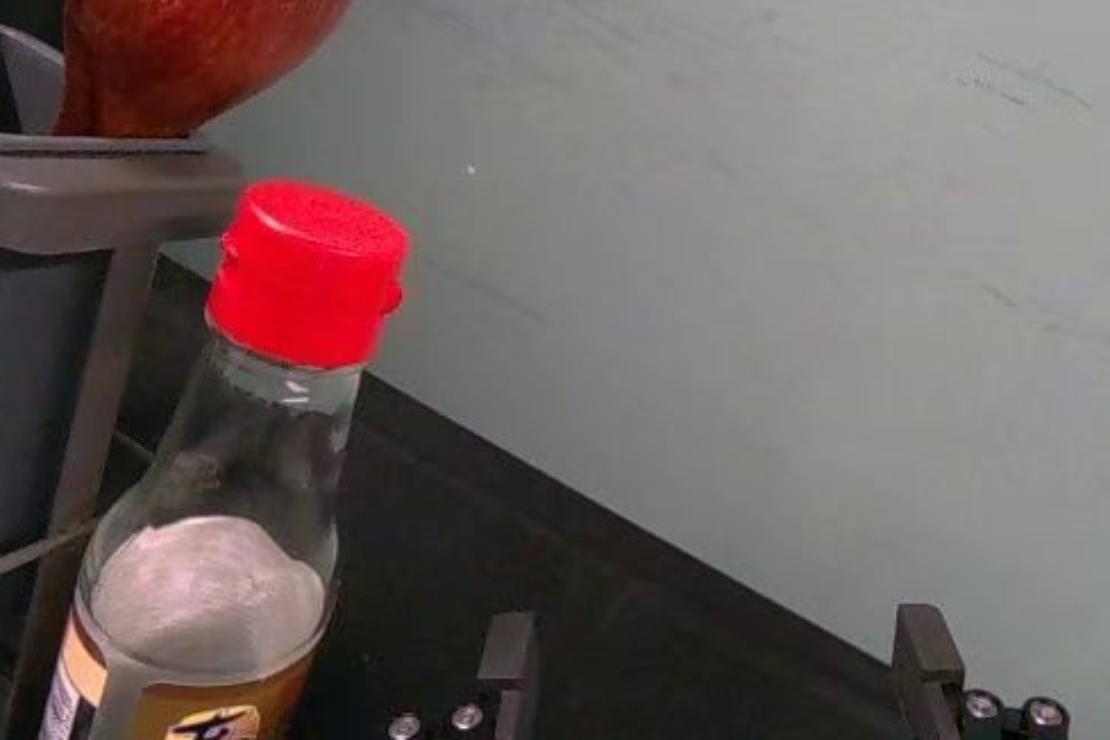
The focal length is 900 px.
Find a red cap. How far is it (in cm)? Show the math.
Pixel: (305, 289)
Endpoints: (224, 256), (401, 297)
Apparent span = sqrt((401 - 224)^2 + (297 - 256)^2) = 182 px
Physical span: about 3.0 cm
Distance from the camera = focal length * physical span / apparent span = 900 * 3.0 / 182 = 14.8 cm
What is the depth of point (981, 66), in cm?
62.3
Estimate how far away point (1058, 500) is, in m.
0.68
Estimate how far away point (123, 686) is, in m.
0.16
